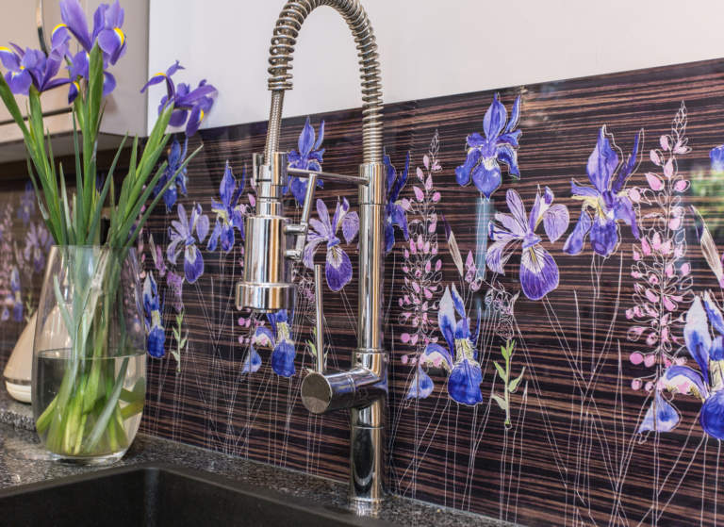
Is the chrome sprayer head at [271, 240] the larger one, or is the faucet body column at [370, 344]? Answer: faucet body column
Grasp planning: width of the chrome sprayer head at [271, 240] (inches)? Digits only. Answer: 1.8
Tell me the width of the glass vase at [89, 354] in the real world. I need it in inches. Digits only. Answer: 4.3
The glass vase at [89, 354]: how long (inches)? Digits only. Answer: 8.4
Do you think the glass vase at [89, 354] or the chrome sprayer head at [271, 240] is closer to the camera? Answer: chrome sprayer head
